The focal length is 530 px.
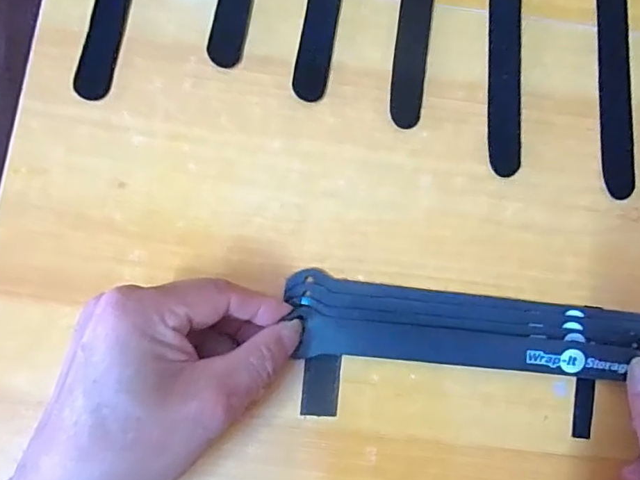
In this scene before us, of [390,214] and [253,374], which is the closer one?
[253,374]

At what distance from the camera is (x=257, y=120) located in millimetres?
313

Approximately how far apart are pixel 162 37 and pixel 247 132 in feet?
0.251

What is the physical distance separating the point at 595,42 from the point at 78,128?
30.1cm

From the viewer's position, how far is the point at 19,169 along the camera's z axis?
320mm

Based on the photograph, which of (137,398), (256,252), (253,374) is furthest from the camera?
(256,252)

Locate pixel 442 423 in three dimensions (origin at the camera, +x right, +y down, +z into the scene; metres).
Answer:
(0.067, 0.099, 0.273)

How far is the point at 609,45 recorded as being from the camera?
0.972 feet

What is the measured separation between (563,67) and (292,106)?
159 millimetres

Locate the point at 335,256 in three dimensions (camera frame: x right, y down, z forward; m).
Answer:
(0.010, 0.010, 0.294)

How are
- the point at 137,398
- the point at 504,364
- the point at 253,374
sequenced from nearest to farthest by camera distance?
1. the point at 137,398
2. the point at 253,374
3. the point at 504,364

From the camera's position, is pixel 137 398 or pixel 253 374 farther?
pixel 253 374

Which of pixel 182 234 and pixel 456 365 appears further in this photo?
pixel 182 234

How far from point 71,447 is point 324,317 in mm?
126

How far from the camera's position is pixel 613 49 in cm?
29.6

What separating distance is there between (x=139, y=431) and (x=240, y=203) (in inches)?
5.19

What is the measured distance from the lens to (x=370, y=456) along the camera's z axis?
274 millimetres

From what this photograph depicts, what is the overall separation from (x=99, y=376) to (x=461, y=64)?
246 millimetres

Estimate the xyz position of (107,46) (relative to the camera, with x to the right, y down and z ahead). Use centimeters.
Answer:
(-11.8, -11.0, 32.8)

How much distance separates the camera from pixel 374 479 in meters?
0.273

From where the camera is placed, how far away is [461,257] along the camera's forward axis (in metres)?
0.286

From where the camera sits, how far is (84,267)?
0.306 meters

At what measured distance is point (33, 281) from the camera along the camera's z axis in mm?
310
